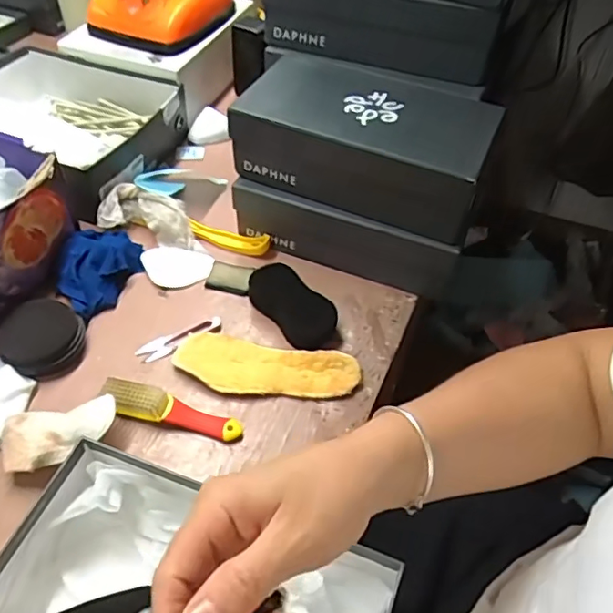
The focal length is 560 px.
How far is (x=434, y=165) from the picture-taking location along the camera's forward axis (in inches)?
23.33

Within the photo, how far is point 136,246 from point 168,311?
0.347ft

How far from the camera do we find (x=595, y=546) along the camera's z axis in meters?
0.293

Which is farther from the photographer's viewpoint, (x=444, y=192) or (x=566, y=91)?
(x=566, y=91)

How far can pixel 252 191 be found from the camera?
2.331 feet

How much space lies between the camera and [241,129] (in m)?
0.663

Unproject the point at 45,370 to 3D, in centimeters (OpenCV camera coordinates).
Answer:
(-29.3, 7.1, 62.1)

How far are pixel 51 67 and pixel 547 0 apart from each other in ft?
2.703

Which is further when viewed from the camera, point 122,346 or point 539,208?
point 539,208

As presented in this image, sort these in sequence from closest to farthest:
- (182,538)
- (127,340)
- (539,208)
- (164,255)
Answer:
(182,538) → (127,340) → (164,255) → (539,208)

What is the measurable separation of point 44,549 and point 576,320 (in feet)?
3.315

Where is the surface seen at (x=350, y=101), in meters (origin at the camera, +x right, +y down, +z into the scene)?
(0.052, -0.245, 0.665)

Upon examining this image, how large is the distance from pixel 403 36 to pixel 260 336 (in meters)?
0.418

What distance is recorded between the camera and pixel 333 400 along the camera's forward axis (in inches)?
24.46

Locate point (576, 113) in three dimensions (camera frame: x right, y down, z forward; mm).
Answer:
(529, -379, 1096)

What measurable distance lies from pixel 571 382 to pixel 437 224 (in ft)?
1.036

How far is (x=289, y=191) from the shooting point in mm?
695

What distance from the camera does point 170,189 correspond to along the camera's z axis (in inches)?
33.04

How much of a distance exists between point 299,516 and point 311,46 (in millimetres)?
660

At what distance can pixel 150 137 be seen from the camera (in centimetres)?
88.7

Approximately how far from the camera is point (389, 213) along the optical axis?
25.74 inches

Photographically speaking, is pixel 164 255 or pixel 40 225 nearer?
pixel 40 225

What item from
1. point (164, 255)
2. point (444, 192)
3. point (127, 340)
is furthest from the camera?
point (164, 255)
